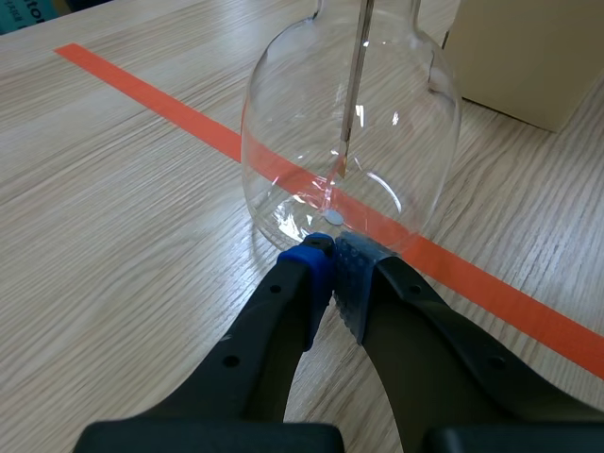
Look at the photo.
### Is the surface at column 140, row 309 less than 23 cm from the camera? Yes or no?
yes

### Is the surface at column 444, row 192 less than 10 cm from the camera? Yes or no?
no

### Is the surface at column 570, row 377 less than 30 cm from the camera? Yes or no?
yes

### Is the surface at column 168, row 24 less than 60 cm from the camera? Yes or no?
yes

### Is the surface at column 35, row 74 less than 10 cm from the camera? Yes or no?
no

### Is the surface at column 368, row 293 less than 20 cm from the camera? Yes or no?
yes

